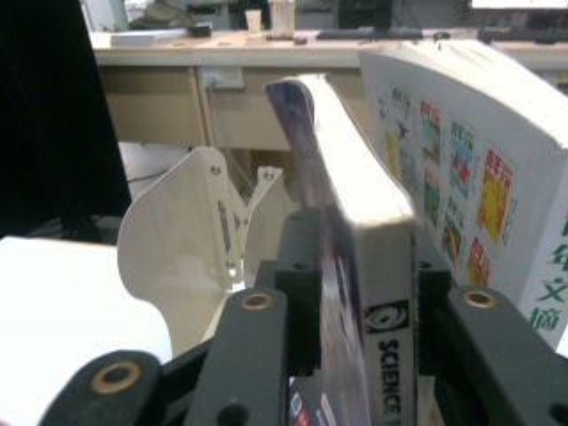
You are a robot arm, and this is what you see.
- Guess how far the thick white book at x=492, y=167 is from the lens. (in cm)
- Approx. 12.7 cm.
